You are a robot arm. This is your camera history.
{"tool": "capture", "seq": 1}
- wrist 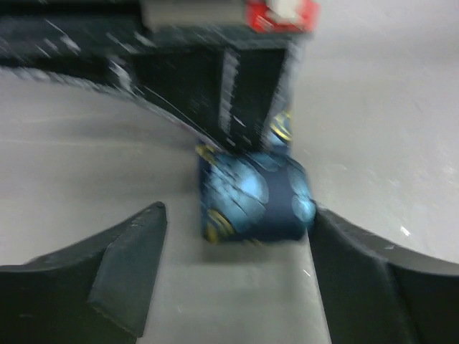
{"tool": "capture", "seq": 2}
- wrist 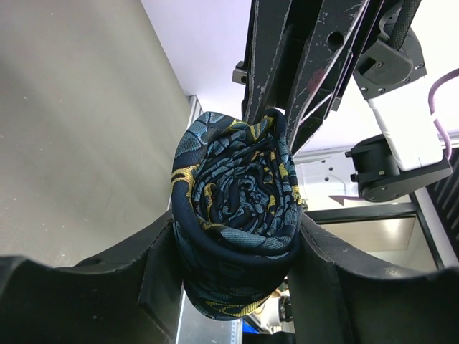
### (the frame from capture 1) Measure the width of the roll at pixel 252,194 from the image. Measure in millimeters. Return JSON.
{"estimate_mm": 53}

